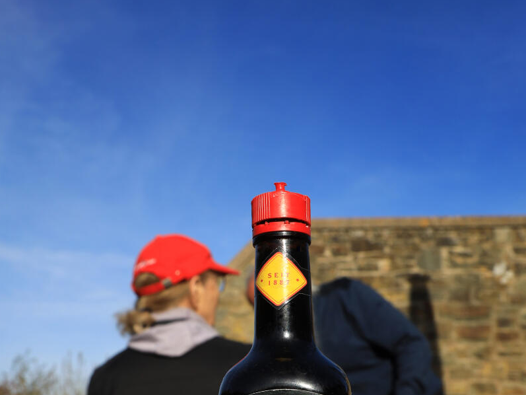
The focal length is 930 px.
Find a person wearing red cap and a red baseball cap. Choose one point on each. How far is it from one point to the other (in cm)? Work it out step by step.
Person wearing red cap: pixel (164, 386), depth ≈ 204.7 cm
Red baseball cap: pixel (173, 262), depth ≈ 227.4 cm
Difference in the image plane ≈ 27.0 cm
Depth difference = 227.4 - 204.7 = 22.7 cm
Distance = √(difference in the image plane² + depth difference²) = √(27.0² + 22.7²) = 35.3 cm
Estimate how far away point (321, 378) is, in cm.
122.2
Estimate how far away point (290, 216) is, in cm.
126.7
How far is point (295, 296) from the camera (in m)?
1.272
